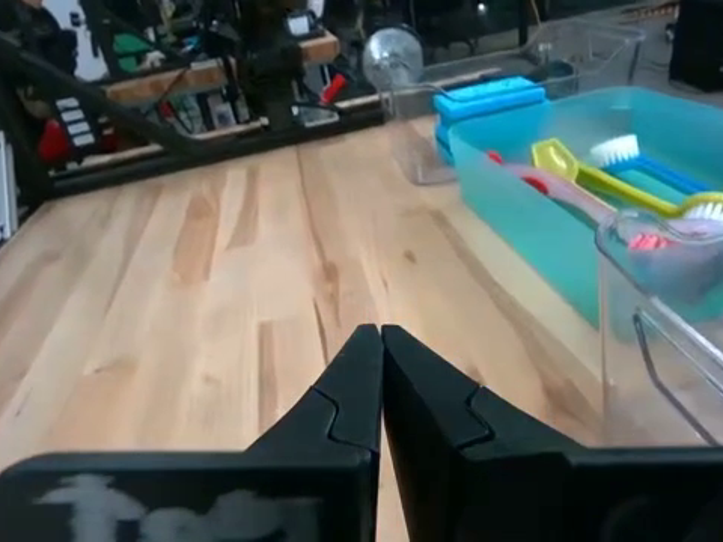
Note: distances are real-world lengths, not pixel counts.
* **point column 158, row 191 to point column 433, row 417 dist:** 64.9 centimetres
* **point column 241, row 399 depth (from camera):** 29.8 centimetres
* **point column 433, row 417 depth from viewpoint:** 6.7 centimetres
